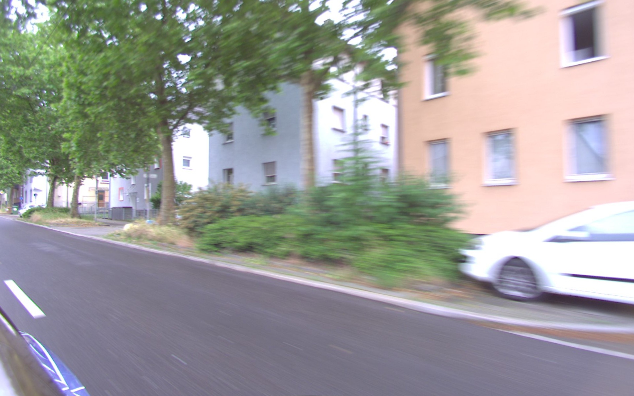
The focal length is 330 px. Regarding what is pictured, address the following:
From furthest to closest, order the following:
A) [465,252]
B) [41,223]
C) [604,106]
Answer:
[41,223], [604,106], [465,252]

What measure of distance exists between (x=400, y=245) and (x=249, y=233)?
144 inches

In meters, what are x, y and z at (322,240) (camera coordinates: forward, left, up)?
(6.43, -0.21, -0.82)

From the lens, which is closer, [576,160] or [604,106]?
[604,106]

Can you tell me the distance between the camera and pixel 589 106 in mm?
8494

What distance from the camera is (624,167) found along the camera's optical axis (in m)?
8.03

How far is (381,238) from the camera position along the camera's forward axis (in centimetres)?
580

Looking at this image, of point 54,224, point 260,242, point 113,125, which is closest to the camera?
point 260,242

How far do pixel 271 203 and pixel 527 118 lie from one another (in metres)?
7.60

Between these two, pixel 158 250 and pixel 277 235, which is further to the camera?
pixel 158 250

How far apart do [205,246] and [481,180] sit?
8353 millimetres

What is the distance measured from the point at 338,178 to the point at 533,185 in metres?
6.49

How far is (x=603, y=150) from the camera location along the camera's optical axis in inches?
337

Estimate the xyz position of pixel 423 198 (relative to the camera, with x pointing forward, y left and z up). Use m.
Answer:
(5.89, -1.99, -0.03)

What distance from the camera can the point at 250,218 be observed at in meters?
9.00

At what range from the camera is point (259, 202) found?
9.02 metres

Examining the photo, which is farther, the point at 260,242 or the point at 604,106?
the point at 604,106

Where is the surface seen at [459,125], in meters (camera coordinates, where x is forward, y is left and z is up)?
(10.59, -4.74, 2.24)

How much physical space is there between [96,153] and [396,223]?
15.7m

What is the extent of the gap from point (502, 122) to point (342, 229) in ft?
21.9

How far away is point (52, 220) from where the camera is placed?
883 inches

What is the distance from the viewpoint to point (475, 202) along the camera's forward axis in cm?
606

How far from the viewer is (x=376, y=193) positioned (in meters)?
6.21
